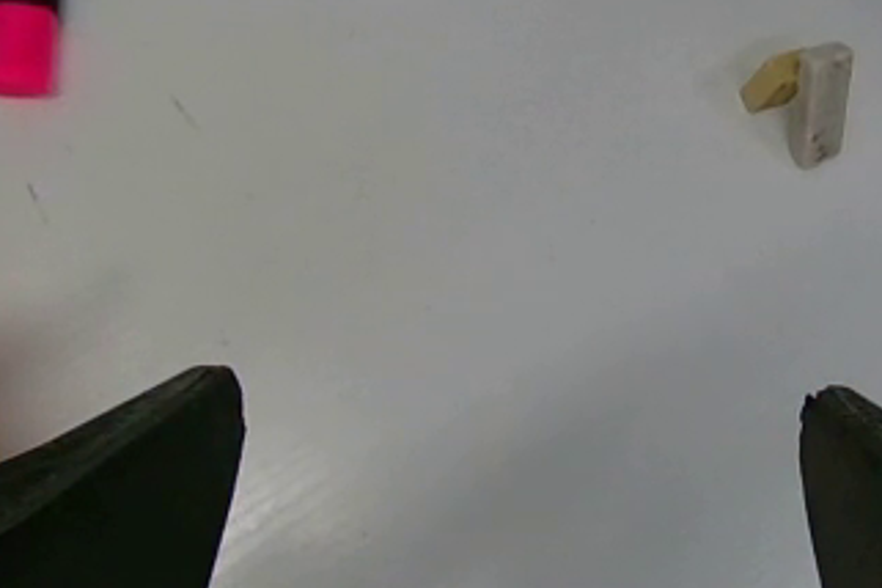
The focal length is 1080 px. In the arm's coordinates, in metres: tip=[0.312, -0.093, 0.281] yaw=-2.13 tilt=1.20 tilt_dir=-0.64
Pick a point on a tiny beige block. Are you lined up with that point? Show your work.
Tiny beige block: at (767, 89)
Going straight down, the gripper lands at: (383, 540)
Error right in the image ≈ 0.152 m
Error up in the image ≈ 0.193 m
Image right, in the arm's axes = (cos(yaw), sin(yaw)) = (cos(-2.13), sin(-2.13)) = (-0.531, -0.848)
Image up, in the arm's axes = (-sin(yaw), cos(yaw)) = (0.848, -0.531)
Move = error right × image right + error up × image up = 0.152 × (-0.531, -0.848) + 0.193 × (0.848, -0.531) = (0.083, -0.231) m
New position = tip + move = (0.312, -0.093) + (0.083, -0.231) = (0.395, -0.324) m
Length of the move = √(0.083² + (-0.231)²) = 0.245 m
Lined up (within 0.02 m)? 0.245 ≥ 0.02, so no
